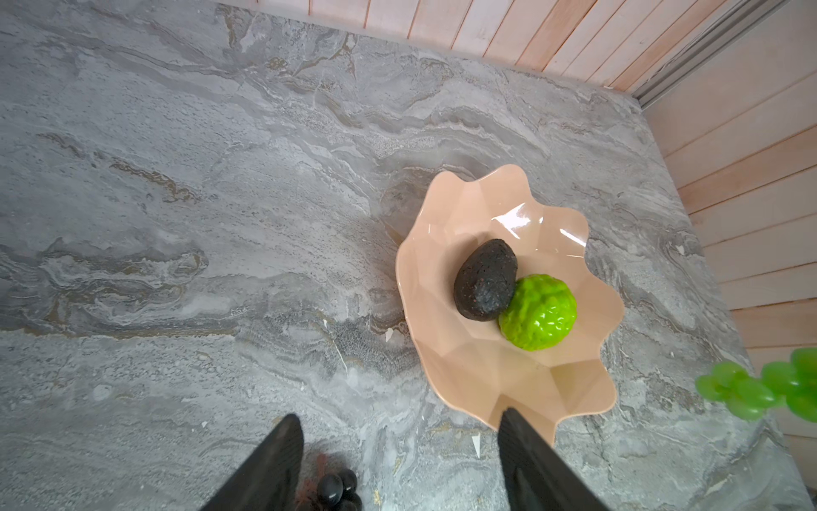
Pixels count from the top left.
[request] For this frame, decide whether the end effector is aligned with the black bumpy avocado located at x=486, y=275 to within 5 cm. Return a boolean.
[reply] false
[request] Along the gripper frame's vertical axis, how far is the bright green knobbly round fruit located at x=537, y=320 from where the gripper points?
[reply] down 7.6 cm
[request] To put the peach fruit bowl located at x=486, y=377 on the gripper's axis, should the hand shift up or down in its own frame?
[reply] down
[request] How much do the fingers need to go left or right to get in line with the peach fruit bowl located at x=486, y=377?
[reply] right 8.6 cm
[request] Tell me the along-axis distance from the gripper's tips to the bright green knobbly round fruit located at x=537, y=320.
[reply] 15.2 cm
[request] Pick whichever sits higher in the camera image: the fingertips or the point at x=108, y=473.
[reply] the fingertips
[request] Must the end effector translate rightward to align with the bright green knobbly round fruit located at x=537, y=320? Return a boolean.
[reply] true
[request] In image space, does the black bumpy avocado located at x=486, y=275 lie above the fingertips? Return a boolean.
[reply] true
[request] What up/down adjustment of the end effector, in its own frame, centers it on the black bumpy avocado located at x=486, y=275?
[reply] down 4.4 cm
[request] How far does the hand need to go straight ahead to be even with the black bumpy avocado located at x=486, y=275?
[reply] 17.5 cm
